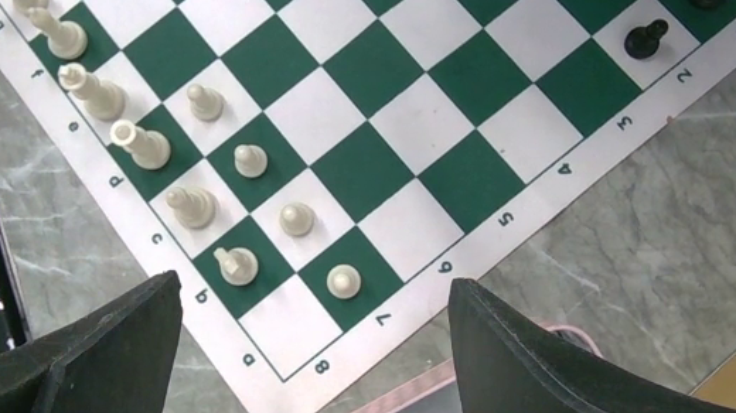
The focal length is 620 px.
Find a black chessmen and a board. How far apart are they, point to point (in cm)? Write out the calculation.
Black chessmen: at (643, 41), depth ≈ 28.8 cm
Board: at (401, 13), depth ≈ 30.8 cm
Difference in the image plane ≈ 11.4 cm
Depth difference = 30.8 − 28.8 = 2.0 cm
Distance = √(difference in the image plane² + depth difference²) = √(11.4² + 2.0²) = 11.6 cm
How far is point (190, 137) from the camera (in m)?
0.309
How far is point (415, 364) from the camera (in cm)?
28.8
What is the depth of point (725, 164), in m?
0.288
